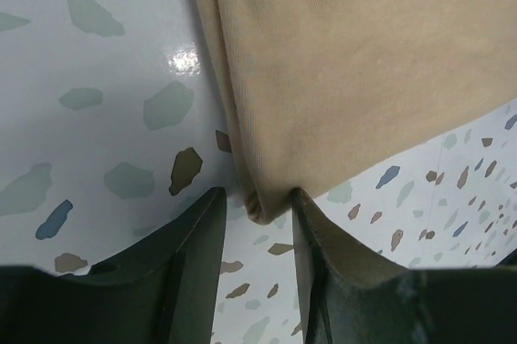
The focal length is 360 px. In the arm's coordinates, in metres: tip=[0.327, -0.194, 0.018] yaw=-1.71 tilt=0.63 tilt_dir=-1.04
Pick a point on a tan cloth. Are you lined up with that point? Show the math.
Tan cloth: pixel (365, 33)
Spot straight below the gripper: (257, 194)
Error right in the picture ≈ 0.047 m
Error up in the picture ≈ 0.062 m
Picture right, in the arm's axes = (cos(yaw), sin(yaw)) = (cos(-1.71), sin(-1.71)) = (-0.139, -0.990)
Picture up, in the arm's axes = (-sin(yaw), cos(yaw)) = (0.990, -0.139)
Move = error right · picture right + error up · picture up = 0.047 · (-0.139, -0.990) + 0.062 · (0.990, -0.139) = (0.055, -0.055) m
Target = tip + move = (0.327, -0.194) + (0.055, -0.055) = (0.382, -0.249) m
Distance to move = √(0.055² + (-0.055)²) = 0.078 m
Lined up (within 0.02 m)? 0.078 ≥ 0.02, so no
